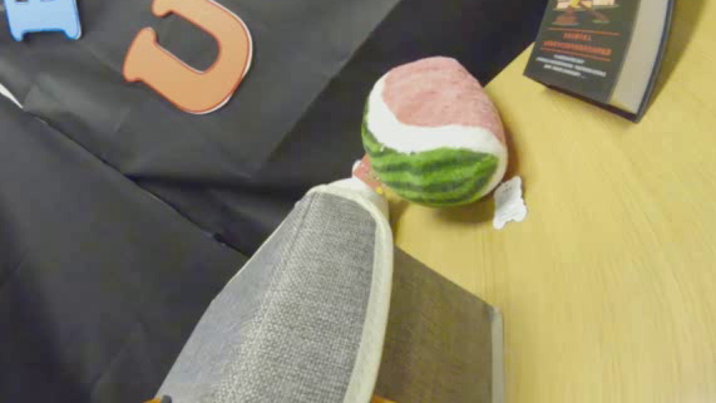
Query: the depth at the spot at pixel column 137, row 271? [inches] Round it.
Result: I'd say 35 in.
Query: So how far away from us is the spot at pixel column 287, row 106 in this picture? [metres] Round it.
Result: It's 0.81 m away.
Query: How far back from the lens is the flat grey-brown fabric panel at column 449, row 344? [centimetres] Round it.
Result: 21 cm or so.
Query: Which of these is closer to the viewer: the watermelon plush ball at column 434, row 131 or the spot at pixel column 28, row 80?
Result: It looks like the watermelon plush ball at column 434, row 131 is nearer.
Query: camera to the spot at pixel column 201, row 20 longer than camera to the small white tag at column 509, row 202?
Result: yes
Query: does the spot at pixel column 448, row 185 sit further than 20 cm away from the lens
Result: yes
